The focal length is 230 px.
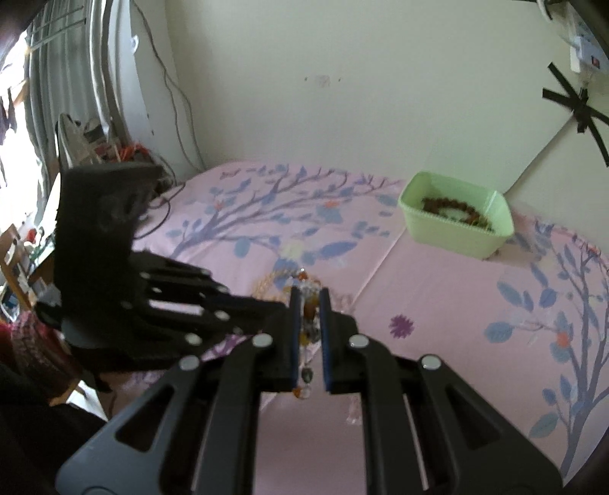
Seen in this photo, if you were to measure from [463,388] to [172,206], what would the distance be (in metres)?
0.617

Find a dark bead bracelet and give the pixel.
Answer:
(454,204)

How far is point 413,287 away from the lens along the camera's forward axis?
0.247 meters

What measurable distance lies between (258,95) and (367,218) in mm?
416

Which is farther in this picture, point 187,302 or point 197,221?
point 197,221

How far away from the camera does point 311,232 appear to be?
0.356 m

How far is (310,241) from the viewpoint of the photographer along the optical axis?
33.7 cm

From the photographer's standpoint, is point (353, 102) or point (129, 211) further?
point (353, 102)

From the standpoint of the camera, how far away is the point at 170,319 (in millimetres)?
108

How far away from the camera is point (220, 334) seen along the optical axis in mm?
124

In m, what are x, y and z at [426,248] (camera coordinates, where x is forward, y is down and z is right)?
(0.296, 0.011, 0.163)

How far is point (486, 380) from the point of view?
0.460 feet

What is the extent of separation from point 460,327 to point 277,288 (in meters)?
0.213

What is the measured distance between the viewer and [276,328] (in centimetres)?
8.8

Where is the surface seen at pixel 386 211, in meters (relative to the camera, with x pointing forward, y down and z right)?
(0.383, -0.050, 0.133)

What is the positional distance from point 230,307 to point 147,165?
0.350 ft

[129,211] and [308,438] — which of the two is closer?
[129,211]

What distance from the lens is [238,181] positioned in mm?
570

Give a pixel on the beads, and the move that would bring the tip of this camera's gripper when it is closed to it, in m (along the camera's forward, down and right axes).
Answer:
(309,305), offset (-0.014, -0.004, -0.001)
